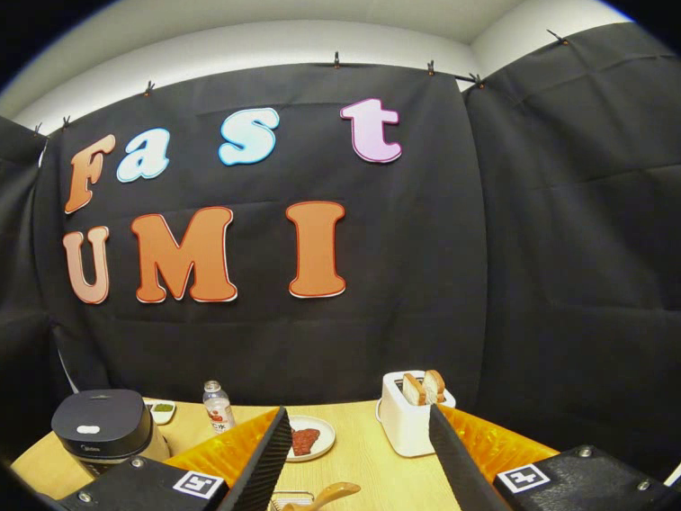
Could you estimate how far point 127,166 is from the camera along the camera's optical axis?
751 millimetres

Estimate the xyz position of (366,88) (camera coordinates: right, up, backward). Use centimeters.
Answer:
(8.0, 66.7, -84.5)

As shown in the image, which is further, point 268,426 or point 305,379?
point 305,379

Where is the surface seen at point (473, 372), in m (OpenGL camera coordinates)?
(0.463, -0.451, -0.844)

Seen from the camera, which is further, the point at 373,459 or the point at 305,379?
the point at 305,379

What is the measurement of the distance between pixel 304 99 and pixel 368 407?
1.107 m

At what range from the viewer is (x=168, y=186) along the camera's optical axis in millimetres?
766

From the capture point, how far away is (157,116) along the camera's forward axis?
0.766m

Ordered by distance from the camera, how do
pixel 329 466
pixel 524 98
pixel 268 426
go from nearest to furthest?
pixel 268 426
pixel 329 466
pixel 524 98

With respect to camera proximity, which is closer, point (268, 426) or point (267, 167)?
point (268, 426)

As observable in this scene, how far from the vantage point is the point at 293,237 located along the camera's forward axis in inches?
32.00

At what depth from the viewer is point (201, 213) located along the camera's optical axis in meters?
0.772

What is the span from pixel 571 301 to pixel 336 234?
0.680m

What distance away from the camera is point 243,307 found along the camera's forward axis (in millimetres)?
791

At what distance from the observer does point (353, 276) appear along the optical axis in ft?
2.704

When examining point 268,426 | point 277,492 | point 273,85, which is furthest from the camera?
point 273,85

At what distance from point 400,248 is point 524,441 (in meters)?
0.778

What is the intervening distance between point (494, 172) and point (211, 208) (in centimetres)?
90.4

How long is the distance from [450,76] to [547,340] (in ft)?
3.715

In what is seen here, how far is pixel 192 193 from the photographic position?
2.539 ft

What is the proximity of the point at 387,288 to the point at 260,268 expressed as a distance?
14.73 inches

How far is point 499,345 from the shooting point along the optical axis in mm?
767

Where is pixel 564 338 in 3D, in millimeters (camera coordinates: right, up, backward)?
(577, -227, -544)
